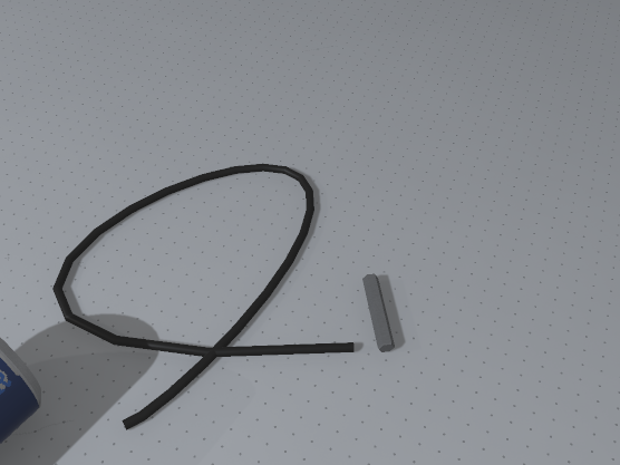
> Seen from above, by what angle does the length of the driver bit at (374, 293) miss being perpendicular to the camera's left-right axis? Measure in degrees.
9 degrees
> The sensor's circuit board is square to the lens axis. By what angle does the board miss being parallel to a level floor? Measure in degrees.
43 degrees
